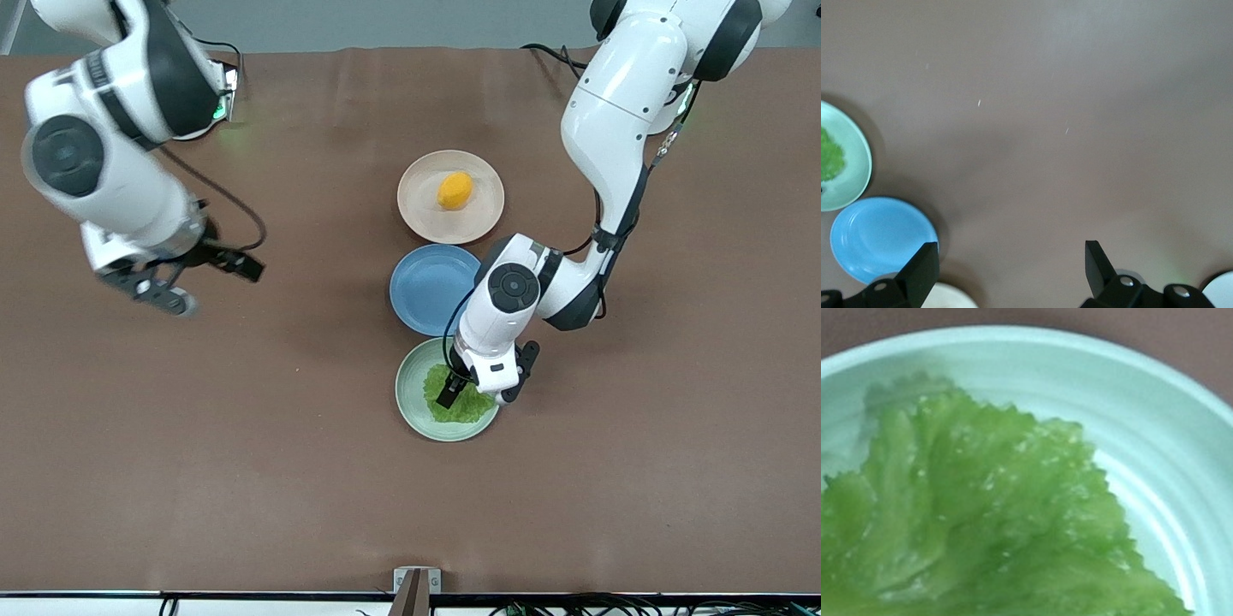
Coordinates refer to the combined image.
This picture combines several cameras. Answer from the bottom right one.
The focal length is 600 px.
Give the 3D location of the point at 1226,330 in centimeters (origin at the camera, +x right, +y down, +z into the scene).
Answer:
(5.6, -3.7, 17.9)

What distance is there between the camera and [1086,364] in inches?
5.48

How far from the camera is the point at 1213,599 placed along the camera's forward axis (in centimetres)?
17.6

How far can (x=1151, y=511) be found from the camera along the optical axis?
6.60 inches

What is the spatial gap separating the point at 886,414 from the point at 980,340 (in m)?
0.027

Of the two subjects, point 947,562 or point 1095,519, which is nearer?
point 947,562

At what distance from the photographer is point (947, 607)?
138mm

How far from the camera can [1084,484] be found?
160mm

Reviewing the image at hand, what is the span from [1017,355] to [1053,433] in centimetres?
2.6

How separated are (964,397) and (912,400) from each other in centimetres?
1.2

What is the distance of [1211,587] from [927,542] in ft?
0.283

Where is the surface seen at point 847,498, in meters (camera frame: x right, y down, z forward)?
(-0.039, 0.008, 0.128)

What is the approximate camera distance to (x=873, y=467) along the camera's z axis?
0.133 m

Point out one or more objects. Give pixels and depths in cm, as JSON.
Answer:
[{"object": "leaf", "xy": [927, 599], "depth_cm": 13.6}]

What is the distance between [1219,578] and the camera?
0.174 m

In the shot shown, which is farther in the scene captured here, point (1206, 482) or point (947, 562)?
point (1206, 482)

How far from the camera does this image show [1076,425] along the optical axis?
15.4 centimetres
